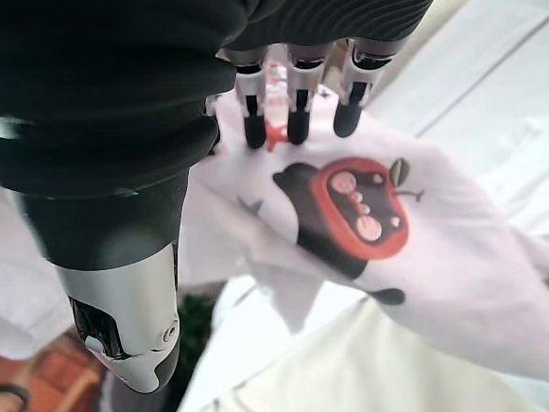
> Does the spot at pixel (332, 170) lie farther from the camera than the spot at pixel (161, 251)?
A: No B: Yes
B: Yes
> Find the real distance, not the image one, between the spot at pixel (469, 257) and the spot at pixel (367, 178).
A: 3.3 cm B: 6.3 cm
B: 6.3 cm
> How far does the camera sit from the spot at pixel (94, 68)?
A: 4.1 cm B: 19.4 cm C: 6.9 cm D: 11.6 cm
A: 4.1 cm
> Say the depth of the spot at pixel (469, 257).
A: 9.1 cm B: 5.4 cm C: 15.4 cm D: 3.2 cm
C: 15.4 cm
> Given 10 cm, is the spot at pixel (367, 178) nearer the camera than that?
A: Yes B: No
B: No
> Estimate how far from the lens the spot at pixel (371, 279) is.
A: 25.1 cm B: 8.2 cm C: 43.8 cm D: 14.3 cm
D: 14.3 cm
> How far into the scene is the spot at pixel (515, 333), counting from the camera?
A: 4.4 cm B: 7.8 cm C: 14.1 cm
C: 14.1 cm
